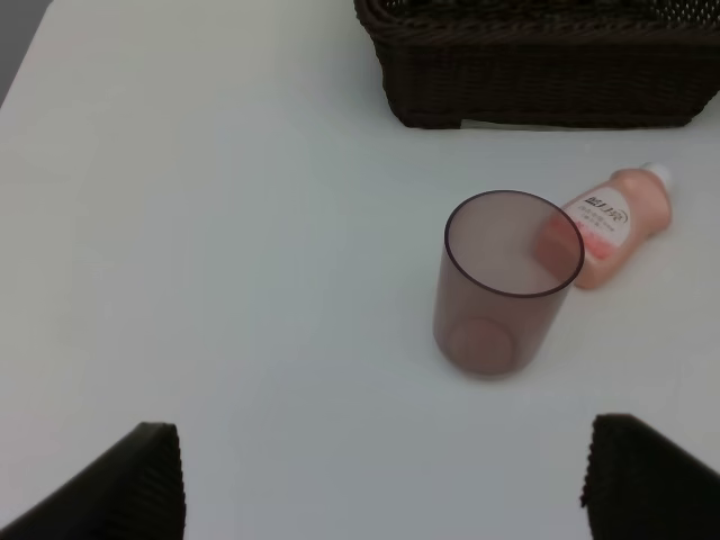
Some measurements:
Where along the depth axis is the spot at pixel (701, 29), counting from the camera? 17.4 inches
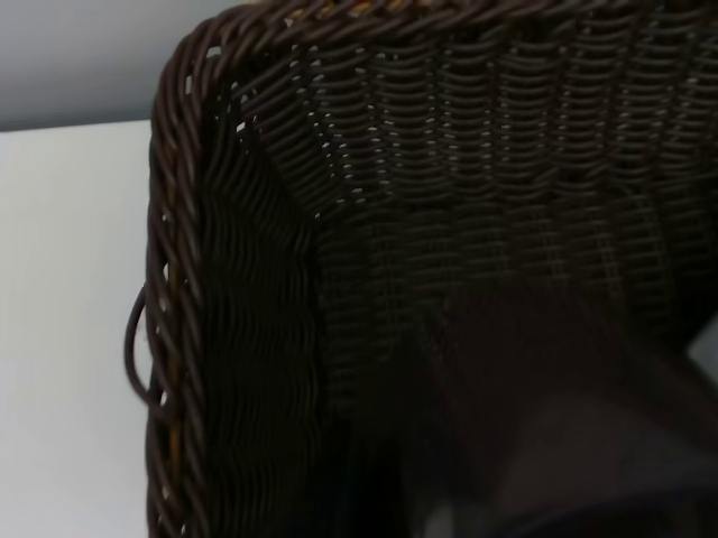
Where along the depth axis is the spot at pixel (231, 173), counting from the camera? 8.9 inches
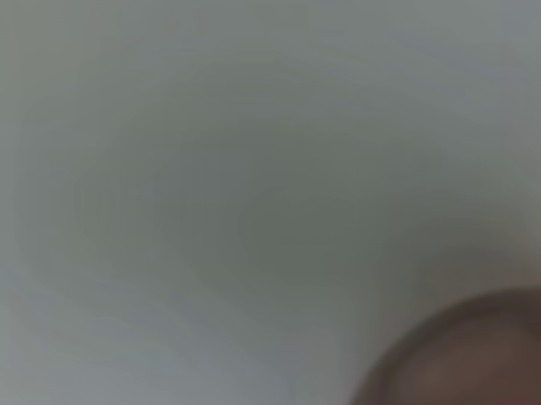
Where along the depth axis is the spot at pixel (60, 184), counting from the camera? 6.6 inches
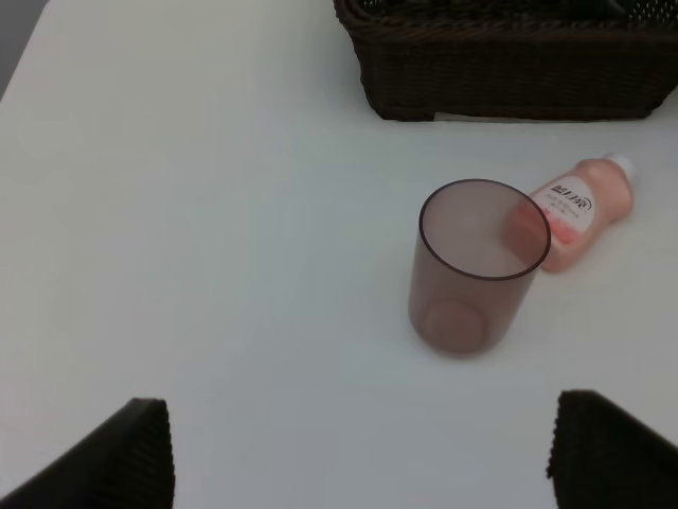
Where along the depth axis is the spot at pixel (40, 361), counting from the camera? 15.2 inches
